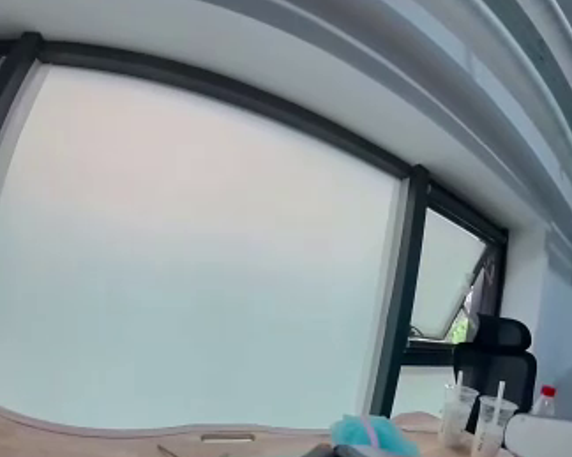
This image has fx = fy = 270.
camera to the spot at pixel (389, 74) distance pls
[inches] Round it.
Approximately 34 in.
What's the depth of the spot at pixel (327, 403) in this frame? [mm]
Approximately 922 mm.
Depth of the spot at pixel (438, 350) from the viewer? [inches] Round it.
Approximately 43 in.
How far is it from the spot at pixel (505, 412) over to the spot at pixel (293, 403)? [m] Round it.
Approximately 0.75 m.
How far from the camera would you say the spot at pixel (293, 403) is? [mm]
Approximately 874 mm.
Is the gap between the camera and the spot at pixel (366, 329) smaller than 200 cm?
Yes.
